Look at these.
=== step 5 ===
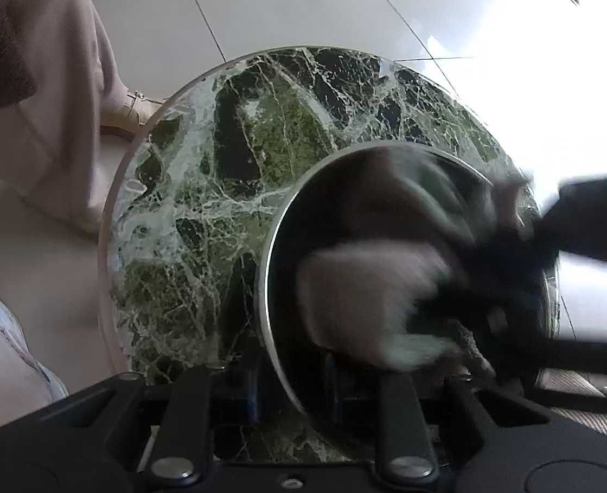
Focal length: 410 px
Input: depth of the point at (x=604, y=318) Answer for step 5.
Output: 88.0 cm
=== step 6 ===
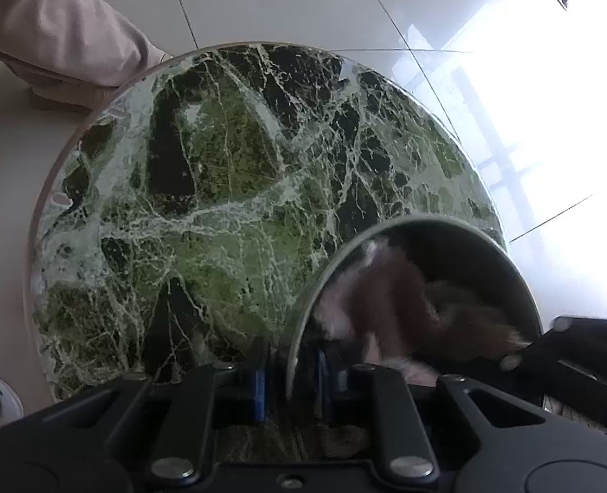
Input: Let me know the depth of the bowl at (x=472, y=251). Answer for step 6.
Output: 15.4 cm
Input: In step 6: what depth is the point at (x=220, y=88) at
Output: 20.4 cm
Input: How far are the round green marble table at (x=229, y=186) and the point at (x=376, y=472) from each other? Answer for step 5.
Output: 15.9 cm
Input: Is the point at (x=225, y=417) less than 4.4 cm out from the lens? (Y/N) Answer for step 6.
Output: N
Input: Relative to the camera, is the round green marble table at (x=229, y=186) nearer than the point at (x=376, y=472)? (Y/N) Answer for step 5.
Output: N
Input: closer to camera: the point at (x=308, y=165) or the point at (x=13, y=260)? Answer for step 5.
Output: the point at (x=308, y=165)
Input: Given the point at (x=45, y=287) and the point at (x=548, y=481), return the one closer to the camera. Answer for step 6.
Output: the point at (x=548, y=481)
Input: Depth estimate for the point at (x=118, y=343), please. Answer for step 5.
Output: 15.7 cm
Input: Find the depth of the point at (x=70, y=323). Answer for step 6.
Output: 14.8 cm
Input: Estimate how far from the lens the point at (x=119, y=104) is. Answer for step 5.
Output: 59.3 cm
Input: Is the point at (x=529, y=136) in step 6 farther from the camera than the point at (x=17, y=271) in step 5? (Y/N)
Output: Y
